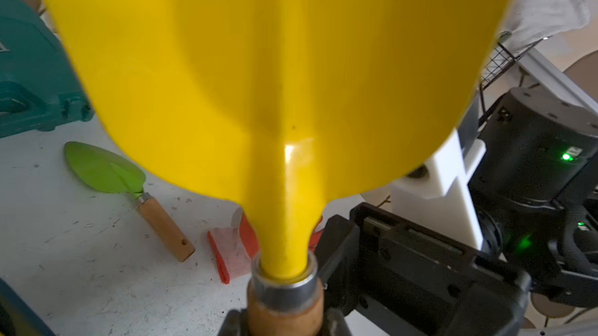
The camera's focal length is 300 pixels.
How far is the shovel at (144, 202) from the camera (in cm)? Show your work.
Real size ≈ 17.6 cm
Edge pixels: (71, 141), (185, 236)
Size in the image = √((185 - 71)² + (236 - 141)²) = 148 px
Depth = focal length × real size / size in the image = 300 × 17.6 / 148 = 35.7 cm
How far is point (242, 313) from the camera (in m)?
0.087
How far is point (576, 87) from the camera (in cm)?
51.4
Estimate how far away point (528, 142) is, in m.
0.179
